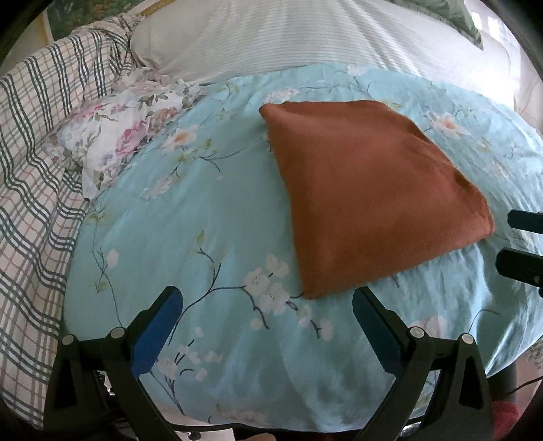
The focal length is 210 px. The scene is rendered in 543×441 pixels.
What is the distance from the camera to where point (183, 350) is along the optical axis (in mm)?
148

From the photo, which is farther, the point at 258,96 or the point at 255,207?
the point at 258,96

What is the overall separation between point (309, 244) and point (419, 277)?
0.106 m

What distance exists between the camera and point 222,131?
354 millimetres

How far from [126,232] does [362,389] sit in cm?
32.5

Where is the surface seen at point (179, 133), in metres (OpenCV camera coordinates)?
(-0.189, -0.203, 0.392)

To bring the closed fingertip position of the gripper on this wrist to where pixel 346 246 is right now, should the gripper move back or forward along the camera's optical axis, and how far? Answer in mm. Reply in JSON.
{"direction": "forward", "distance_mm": 22}

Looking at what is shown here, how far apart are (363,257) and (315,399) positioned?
0.379ft

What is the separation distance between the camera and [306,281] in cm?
15.3

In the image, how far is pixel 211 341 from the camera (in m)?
0.150

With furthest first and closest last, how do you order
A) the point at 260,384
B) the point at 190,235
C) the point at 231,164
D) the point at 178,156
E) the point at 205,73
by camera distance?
the point at 205,73, the point at 178,156, the point at 231,164, the point at 190,235, the point at 260,384

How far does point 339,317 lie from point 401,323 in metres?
0.079

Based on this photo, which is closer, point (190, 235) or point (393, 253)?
point (393, 253)

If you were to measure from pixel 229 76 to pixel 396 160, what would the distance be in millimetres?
528

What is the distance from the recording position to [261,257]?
190mm

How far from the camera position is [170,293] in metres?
0.096

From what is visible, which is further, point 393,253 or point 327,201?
point 327,201

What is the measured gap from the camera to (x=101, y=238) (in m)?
0.253

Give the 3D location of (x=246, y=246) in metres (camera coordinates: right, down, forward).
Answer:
(-0.020, 0.019, 0.201)

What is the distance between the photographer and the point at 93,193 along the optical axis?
33.0 centimetres

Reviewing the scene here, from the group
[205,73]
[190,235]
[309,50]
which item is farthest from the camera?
[205,73]

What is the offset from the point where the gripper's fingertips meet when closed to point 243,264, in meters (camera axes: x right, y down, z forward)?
(-0.022, -0.001, 0.059)

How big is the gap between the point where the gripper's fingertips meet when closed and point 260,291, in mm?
44

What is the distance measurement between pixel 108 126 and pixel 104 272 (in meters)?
0.340

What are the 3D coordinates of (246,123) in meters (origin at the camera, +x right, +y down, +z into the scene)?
(-0.039, -0.189, 0.349)

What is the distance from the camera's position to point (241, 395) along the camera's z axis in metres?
0.123

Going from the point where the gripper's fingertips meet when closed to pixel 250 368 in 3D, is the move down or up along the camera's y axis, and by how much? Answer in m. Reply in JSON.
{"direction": "down", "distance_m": 0.073}
